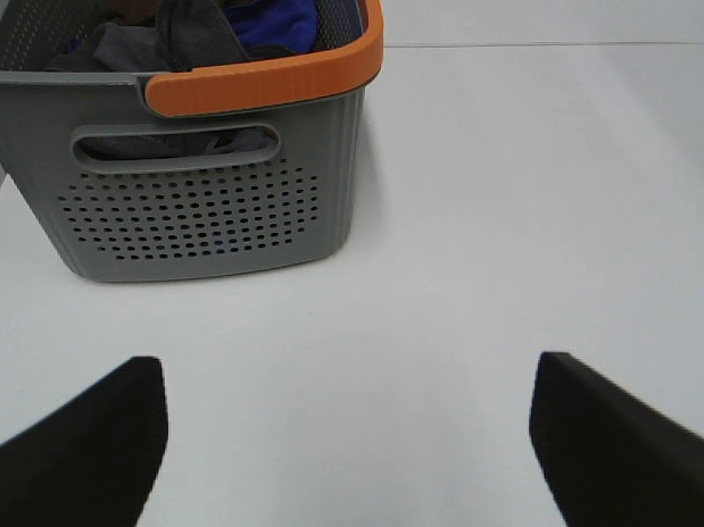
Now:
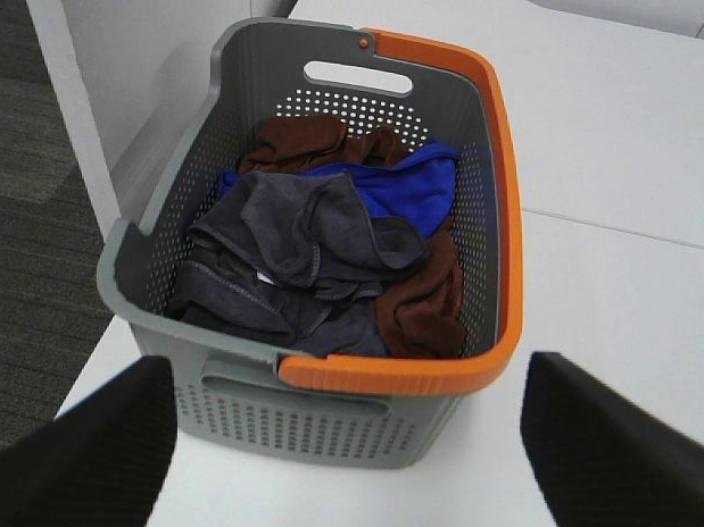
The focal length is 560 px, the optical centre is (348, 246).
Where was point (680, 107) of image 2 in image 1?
out of view
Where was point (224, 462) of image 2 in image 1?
[143, 297]
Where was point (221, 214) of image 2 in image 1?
[72, 60]
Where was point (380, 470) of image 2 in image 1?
[305, 267]
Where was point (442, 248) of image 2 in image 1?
hidden
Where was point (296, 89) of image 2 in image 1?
out of view
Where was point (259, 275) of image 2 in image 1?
hidden
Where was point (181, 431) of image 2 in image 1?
[89, 283]
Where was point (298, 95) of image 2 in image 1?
out of view
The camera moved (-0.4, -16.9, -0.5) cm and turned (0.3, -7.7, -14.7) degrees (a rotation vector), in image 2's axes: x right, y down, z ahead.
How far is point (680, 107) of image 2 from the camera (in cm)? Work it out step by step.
Match in image 1: out of view, so can't triangulate
Depth ≈ 89.0 cm
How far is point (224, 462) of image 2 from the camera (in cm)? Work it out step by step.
Match in image 1: (143, 297)
Lens distortion: small
Without the rotation = (143, 297) rotated by (-0.3, 7.7, 14.7) degrees = (218, 256)
Disparity in y = 256 - 462 = -206 px
Pixels from centre = 256 - 246 = 10 px
Depth = (focal length · move down - pixels from centre · move ahead) / disparity = (560 · (-16.9) - 10 · (-0.5)) / (-206) = (-9464 - (-5)) / (-206) = -9459 / (-206) = 45.9 cm
